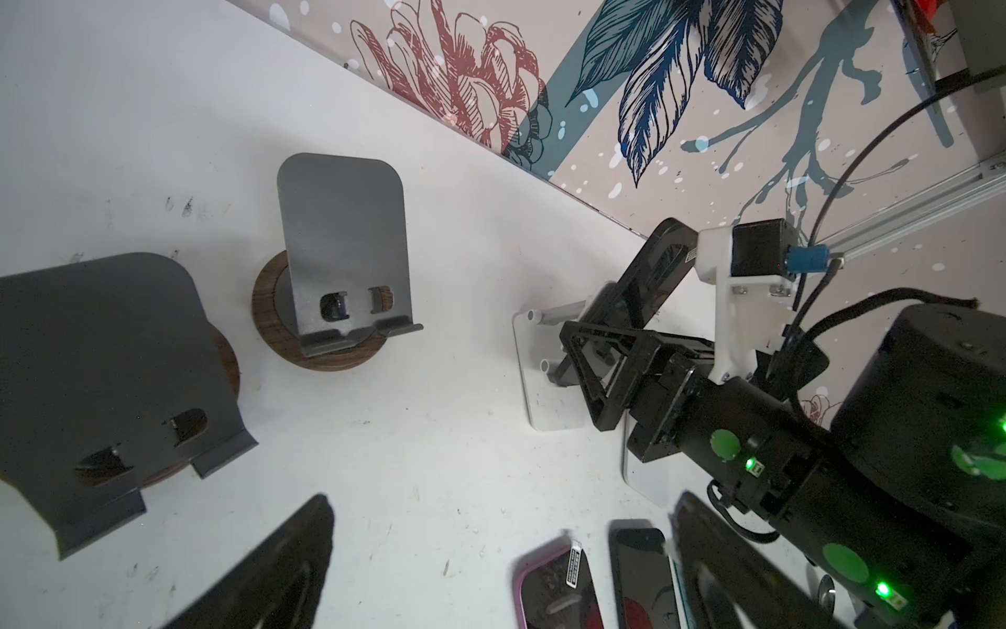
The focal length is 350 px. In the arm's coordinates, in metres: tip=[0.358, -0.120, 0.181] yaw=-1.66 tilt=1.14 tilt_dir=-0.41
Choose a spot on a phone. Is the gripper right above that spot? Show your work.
Phone: pixel (641, 564)
Where the gripper would land: (340, 531)
Offset right in the picture ≈ 0.266 m
Offset up in the picture ≈ -0.019 m
Picture right, in the arm's axes = (cos(yaw), sin(yaw)) = (cos(-1.66), sin(-1.66)) = (-0.089, -0.996)
Picture up, in the arm's axes = (-sin(yaw), cos(yaw)) = (0.996, -0.089)
Move = offset right × picture right + offset up × picture up = 0.266 × (-0.089, -0.996) + (-0.019) × (0.996, -0.089) = (-0.043, -0.263) m
Goal = tip + move = (0.358, -0.120) + (-0.043, -0.263) = (0.315, -0.383) m
Distance to move = √((-0.043)² + (-0.263)²) = 0.266 m
Lined up (within 0.02 m)? 0.266 ≥ 0.02, so no
